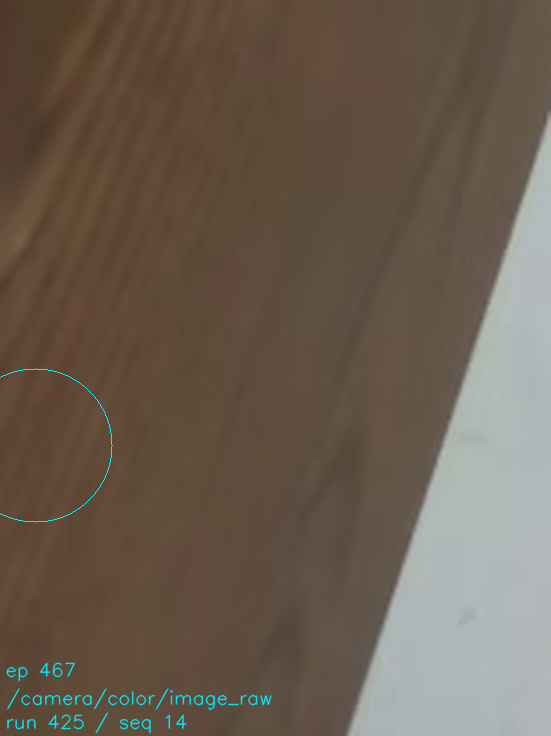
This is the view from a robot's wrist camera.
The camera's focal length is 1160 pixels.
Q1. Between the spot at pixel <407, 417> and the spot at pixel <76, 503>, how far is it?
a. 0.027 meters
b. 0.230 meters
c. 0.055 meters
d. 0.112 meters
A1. b

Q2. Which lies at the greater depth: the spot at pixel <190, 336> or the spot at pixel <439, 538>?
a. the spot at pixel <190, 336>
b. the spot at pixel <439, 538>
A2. b

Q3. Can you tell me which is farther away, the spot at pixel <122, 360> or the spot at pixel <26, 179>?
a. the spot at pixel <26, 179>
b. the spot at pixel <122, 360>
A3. b

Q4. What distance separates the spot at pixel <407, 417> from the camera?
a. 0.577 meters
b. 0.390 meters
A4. a

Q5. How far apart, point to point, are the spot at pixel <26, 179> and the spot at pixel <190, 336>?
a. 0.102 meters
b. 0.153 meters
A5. a

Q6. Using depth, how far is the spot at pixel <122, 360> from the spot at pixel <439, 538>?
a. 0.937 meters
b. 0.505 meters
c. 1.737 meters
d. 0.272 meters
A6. d

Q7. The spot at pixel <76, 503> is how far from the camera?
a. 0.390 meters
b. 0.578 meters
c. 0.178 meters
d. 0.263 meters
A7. a

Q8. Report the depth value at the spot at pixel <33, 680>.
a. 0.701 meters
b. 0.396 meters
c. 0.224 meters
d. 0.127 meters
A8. b

